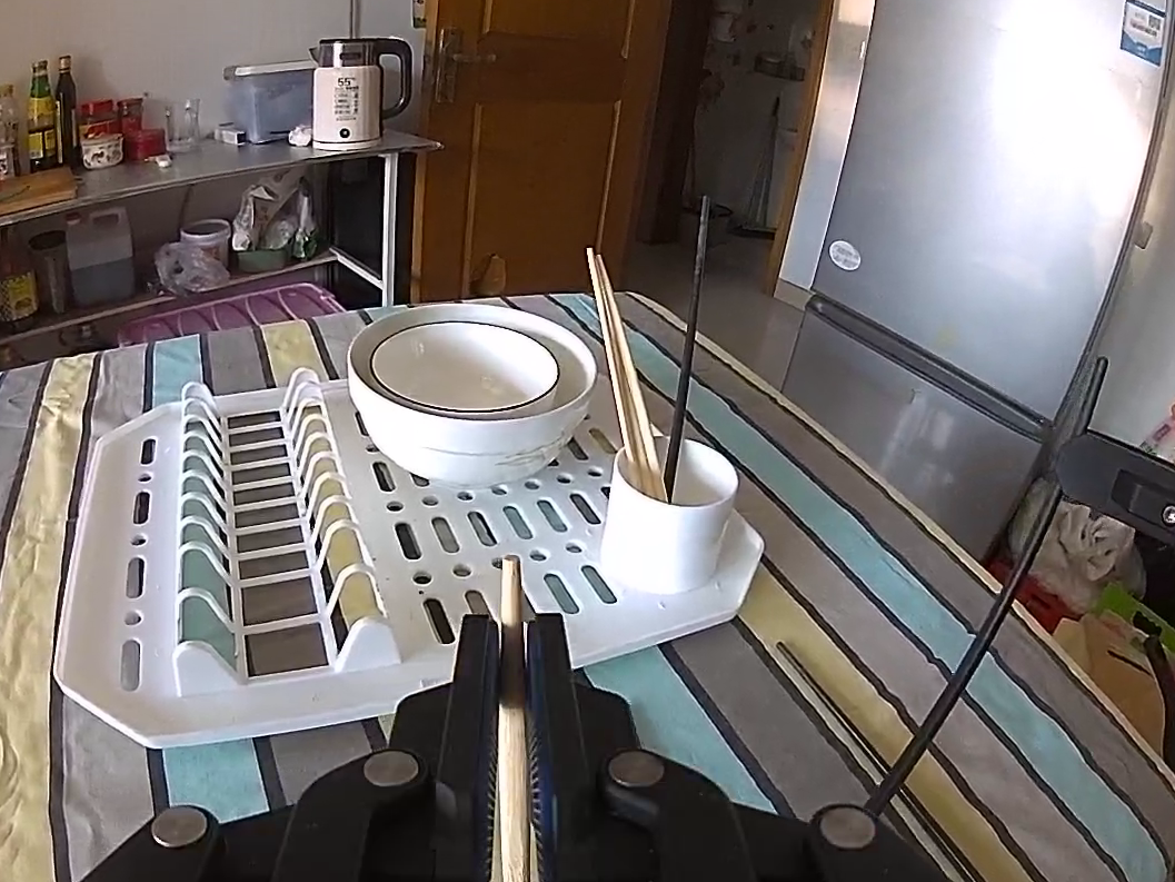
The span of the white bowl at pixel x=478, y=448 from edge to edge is 144 millimeters.
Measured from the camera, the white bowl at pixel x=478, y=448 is 377 millimeters away.
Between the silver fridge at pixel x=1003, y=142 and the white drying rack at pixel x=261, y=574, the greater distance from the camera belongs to the silver fridge.
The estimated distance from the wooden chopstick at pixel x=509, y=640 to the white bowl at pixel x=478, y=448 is 260 millimeters.
